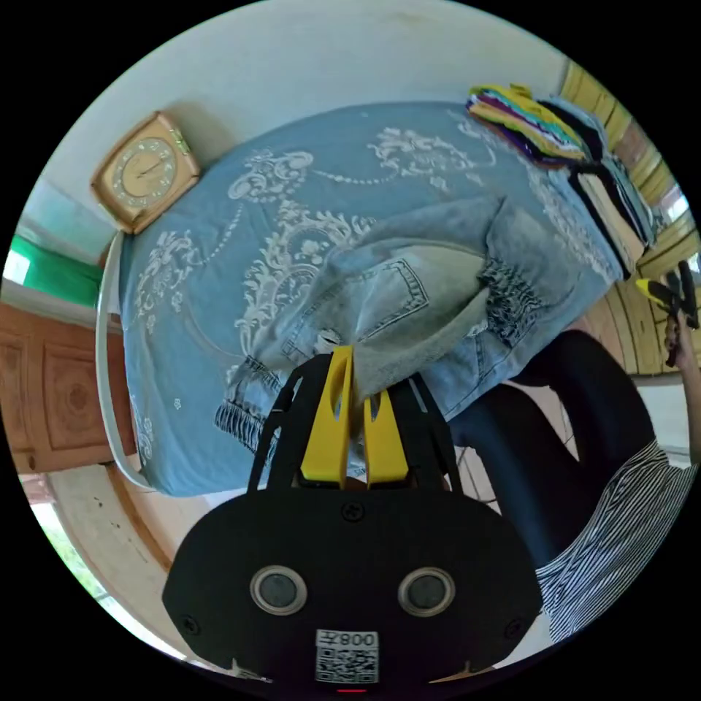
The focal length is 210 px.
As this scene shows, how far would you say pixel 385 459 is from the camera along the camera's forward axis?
6.6 centimetres

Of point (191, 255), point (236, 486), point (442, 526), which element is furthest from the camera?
point (191, 255)

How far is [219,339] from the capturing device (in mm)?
404

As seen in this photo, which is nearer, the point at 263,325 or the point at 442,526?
the point at 442,526

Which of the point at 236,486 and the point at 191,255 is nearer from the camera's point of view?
the point at 236,486

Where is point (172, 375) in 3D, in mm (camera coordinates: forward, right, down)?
(404, -461, 49)

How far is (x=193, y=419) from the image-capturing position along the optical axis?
1.258 feet

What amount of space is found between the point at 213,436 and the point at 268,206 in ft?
1.951

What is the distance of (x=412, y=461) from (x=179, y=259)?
756 mm

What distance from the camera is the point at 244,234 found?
43.7 centimetres

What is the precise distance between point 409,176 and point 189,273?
0.666m

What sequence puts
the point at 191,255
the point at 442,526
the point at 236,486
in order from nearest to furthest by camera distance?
1. the point at 442,526
2. the point at 236,486
3. the point at 191,255

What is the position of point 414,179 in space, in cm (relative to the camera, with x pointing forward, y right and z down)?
(41.6, 16.7, -47.7)

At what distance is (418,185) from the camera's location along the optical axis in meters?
0.412

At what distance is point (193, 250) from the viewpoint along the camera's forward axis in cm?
45.1

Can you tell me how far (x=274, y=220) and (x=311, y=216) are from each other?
9.9cm

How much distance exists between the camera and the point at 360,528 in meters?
0.043

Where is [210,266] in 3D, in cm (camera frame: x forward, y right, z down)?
(43.4, -37.4, -23.6)

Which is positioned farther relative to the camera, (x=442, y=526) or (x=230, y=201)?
(x=230, y=201)

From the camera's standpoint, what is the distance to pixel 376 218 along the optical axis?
1.330 feet

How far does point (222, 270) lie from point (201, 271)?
8.0cm

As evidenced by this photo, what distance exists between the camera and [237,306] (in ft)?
1.346

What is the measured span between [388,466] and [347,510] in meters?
0.022
